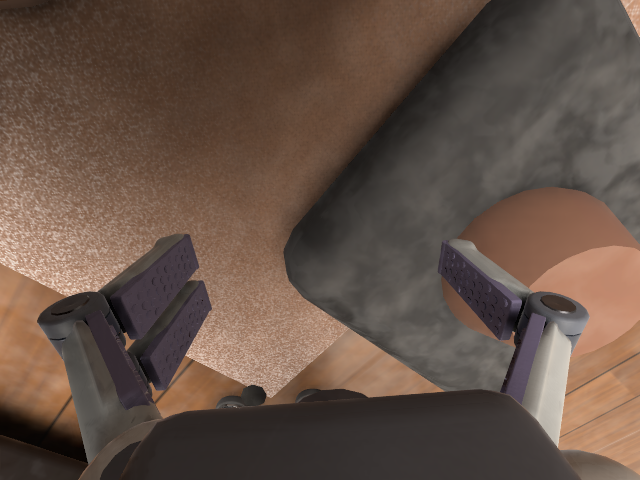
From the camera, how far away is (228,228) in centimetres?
38.8

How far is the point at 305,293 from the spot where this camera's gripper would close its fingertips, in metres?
0.192

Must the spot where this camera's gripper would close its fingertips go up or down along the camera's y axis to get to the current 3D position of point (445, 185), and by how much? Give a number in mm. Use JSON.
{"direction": "up", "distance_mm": 64}

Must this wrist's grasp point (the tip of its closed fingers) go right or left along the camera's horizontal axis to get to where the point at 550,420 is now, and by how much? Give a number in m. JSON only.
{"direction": "right", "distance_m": 0.050}

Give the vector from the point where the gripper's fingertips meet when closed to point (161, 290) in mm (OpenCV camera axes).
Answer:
(-60, 7, -34)

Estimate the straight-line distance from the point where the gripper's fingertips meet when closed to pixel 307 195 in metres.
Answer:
0.251

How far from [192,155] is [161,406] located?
54.1 cm

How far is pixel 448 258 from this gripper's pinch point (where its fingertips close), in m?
0.061

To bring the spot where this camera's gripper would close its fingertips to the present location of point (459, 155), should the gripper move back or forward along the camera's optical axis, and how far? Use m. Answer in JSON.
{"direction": "forward", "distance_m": 0.105}

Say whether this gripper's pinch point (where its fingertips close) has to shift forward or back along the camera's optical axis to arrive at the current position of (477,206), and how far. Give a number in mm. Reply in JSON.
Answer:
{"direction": "forward", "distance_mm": 125}

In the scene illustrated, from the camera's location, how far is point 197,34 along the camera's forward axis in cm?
29.2

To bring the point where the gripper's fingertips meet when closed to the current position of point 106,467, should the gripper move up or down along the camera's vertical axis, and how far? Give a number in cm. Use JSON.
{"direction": "down", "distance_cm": 2.1}

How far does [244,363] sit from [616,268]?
0.528 m

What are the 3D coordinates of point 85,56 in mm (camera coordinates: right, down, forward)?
(-268, -210, 297)

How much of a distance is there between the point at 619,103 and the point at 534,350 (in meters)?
0.293

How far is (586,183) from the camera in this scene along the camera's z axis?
25.1cm

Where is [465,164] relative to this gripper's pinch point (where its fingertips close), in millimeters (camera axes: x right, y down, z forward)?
(134, -82, 108)

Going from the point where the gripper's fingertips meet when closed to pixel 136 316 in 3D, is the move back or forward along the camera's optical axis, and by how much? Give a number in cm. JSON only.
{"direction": "back", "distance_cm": 4.7}

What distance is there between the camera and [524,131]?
0.755 ft

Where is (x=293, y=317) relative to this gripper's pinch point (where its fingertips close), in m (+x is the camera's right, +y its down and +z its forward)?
(-0.047, 0.125, 0.327)
